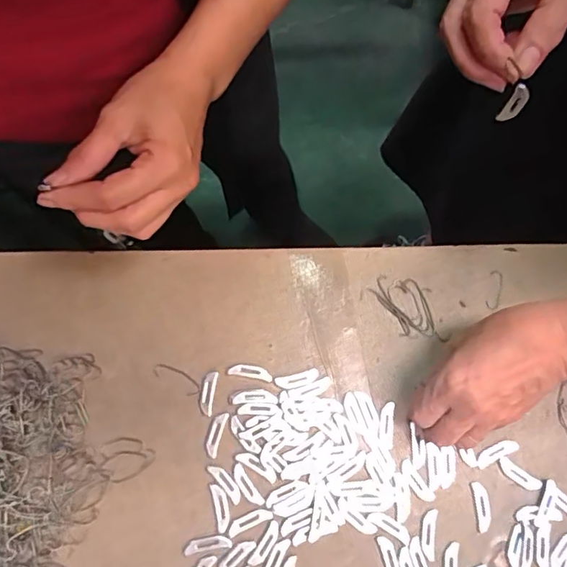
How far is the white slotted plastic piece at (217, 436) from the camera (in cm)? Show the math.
Edge pixels: (225, 412), (210, 458)
Physical size ~ 3.8 cm
Size in the image = sqrt((225 - 210)**2 + (458 - 412)**2) = 48 px
Focal length ~ 520 px
Distance = focal length * physical size / size in the image = 520 * 3.8 / 48 = 41.2 cm
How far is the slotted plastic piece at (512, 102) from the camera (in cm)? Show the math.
Edge pixels: (525, 83), (500, 122)
Physical size ~ 2.8 cm
Size in the image = sqrt((525 - 500)**2 + (122 - 83)**2) = 46 px
Distance = focal length * physical size / size in the image = 520 * 2.8 / 46 = 31.7 cm
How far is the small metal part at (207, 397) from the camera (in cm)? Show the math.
Edge pixels: (212, 371), (204, 415)
Physical size ~ 3.6 cm
Size in the image = sqrt((212 - 204)**2 + (415 - 371)**2) = 45 px
Distance = focal length * physical size / size in the image = 520 * 3.6 / 45 = 41.6 cm
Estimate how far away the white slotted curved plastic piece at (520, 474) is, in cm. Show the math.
Edge pixels: (498, 460), (540, 489)
Physical size ~ 4.0 cm
Size in the image = sqrt((540 - 498)**2 + (489 - 460)**2) = 51 px
Distance = focal length * physical size / size in the image = 520 * 4.0 / 51 = 40.8 cm
